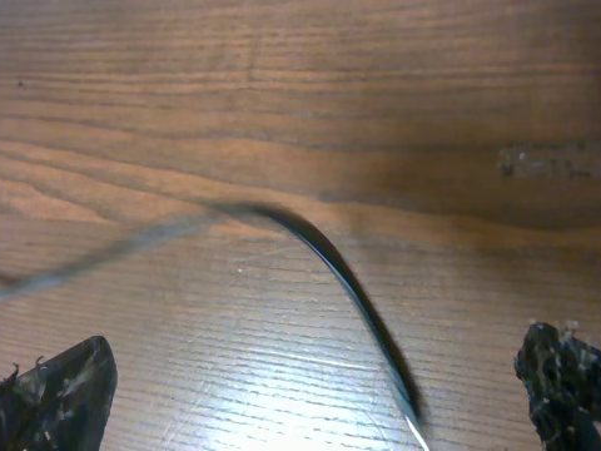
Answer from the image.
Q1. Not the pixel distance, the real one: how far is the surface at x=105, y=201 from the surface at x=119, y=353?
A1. Estimated: 0.087 meters.

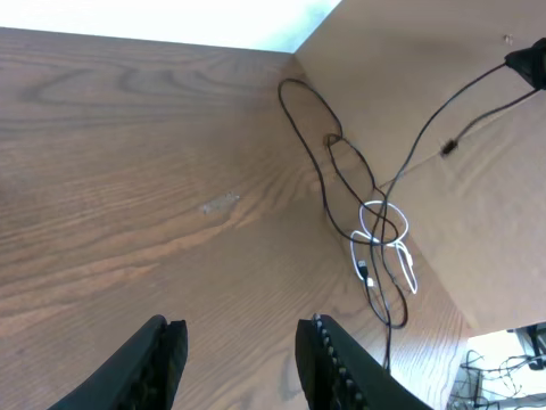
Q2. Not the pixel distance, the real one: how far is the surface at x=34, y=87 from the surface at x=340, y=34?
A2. Estimated: 0.686 meters.

